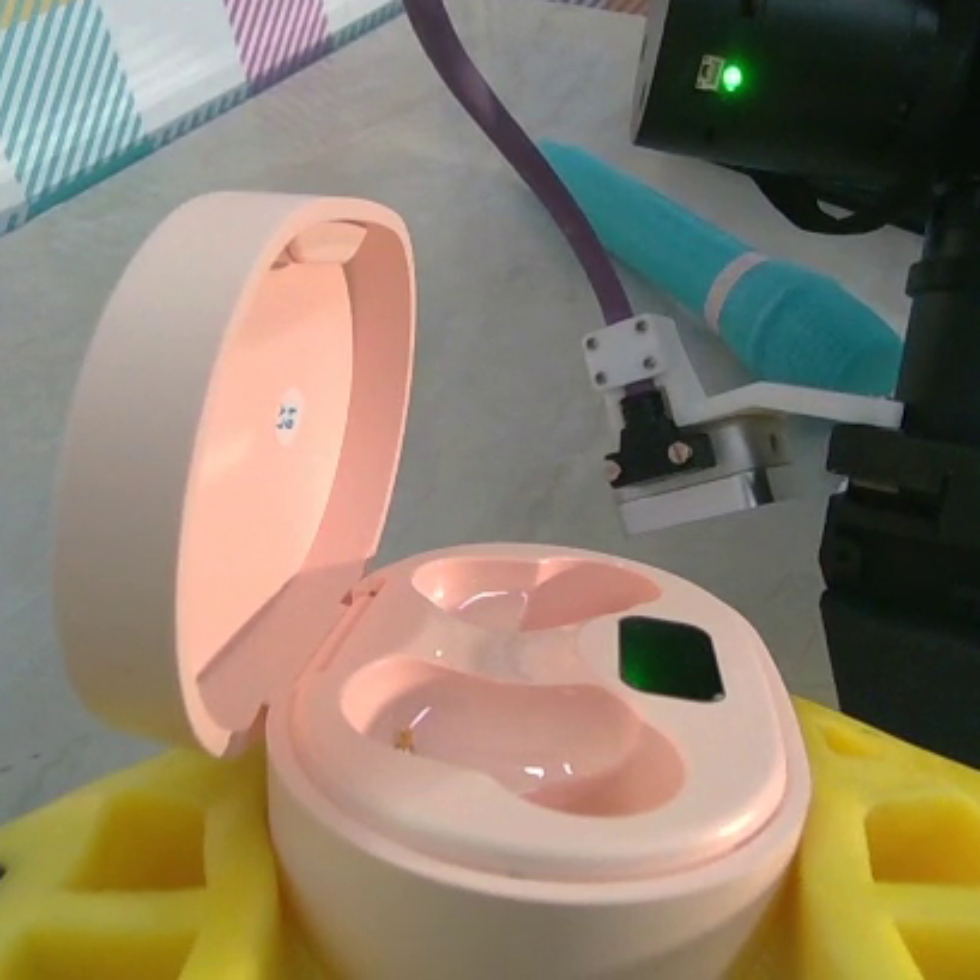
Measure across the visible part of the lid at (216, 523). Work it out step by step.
Actual size: about 3.7 cm
Edge pixels: (173, 741), (282, 198)
Size in the image = sqrt((282 - 173)^2 + (741 - 198)^2) = 554 px
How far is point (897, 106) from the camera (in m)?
0.185
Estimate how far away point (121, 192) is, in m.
0.509
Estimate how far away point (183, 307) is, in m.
0.055
